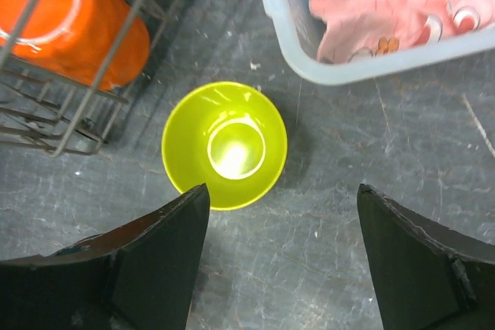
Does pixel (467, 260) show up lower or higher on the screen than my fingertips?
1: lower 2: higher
1
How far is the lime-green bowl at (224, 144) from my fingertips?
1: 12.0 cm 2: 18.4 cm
2
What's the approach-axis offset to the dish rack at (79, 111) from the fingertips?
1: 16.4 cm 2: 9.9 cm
2
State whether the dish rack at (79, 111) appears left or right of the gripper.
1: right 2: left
2
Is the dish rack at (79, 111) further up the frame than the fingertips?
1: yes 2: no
1
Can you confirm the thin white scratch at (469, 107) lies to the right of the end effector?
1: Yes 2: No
1
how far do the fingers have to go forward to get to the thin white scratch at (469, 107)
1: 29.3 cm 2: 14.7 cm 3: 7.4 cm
2
